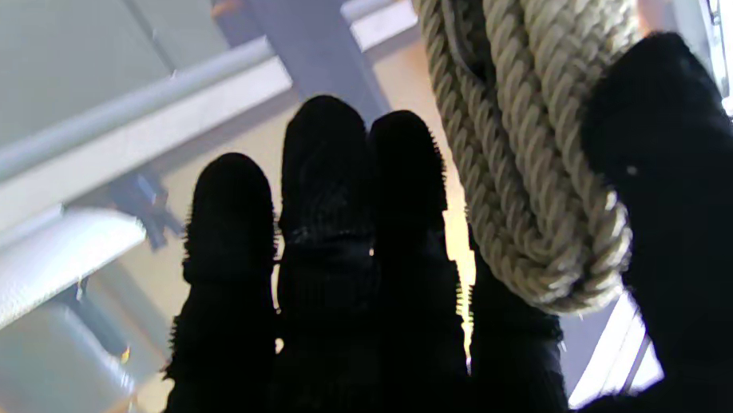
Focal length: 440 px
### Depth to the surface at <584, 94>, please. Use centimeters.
7.9

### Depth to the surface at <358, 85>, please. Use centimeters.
43.3

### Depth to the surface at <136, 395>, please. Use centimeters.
33.3

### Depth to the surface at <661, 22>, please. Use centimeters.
82.5

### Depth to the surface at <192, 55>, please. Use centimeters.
35.5

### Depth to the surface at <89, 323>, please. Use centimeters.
31.7

